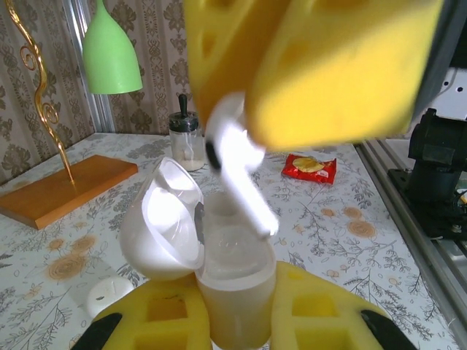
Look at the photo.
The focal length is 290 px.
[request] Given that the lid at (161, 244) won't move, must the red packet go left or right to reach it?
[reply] Left
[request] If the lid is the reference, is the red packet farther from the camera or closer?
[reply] Farther
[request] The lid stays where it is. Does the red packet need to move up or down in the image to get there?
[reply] Down
